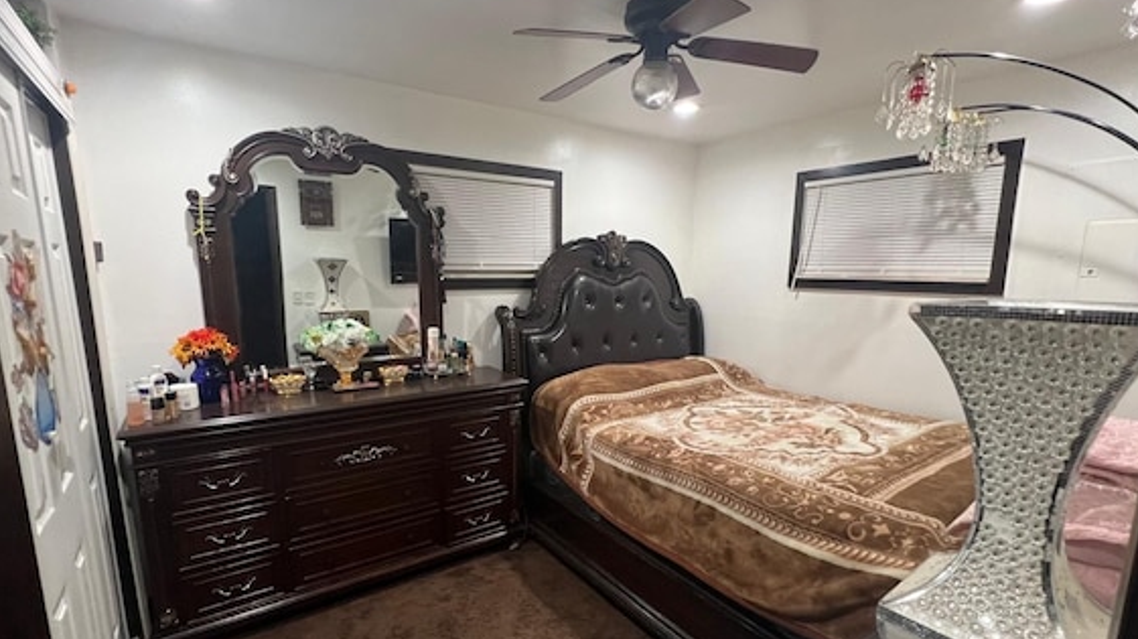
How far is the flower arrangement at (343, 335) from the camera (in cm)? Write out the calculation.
Edges: (299, 337), (378, 335)
Real size ≈ 36.5 cm
Size in the image = √((378 − 299)² + (337 − 335)²) = 79 px
Focal length ≈ 530 px
Depth = focal length × real size ÷ size in the image = 530 × 36.5 ÷ 79 = 244.9 cm
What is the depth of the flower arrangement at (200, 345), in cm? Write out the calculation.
Edges: (170, 352), (239, 349)
Real size ≈ 27.8 cm
Size in the image = √((239 − 170)² + (352 − 349)²) = 69 px
Depth = focal length × real size ÷ size in the image = 530 × 27.8 ÷ 69 = 213.5 cm
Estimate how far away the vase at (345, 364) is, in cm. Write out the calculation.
Edges: (341, 345), (341, 391)
Real size ≈ 22.0 cm
Size in the image = 391 − 345 = 46 px
Depth = focal length × real size ÷ size in the image = 530 × 22.0 ÷ 46 = 253.5 cm
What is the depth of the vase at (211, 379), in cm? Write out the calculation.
Edges: (210, 354), (210, 404)
Real size ≈ 20.8 cm
Size in the image = 404 − 354 = 50 px
Depth = focal length × real size ÷ size in the image = 530 × 20.8 ÷ 50 = 220.5 cm
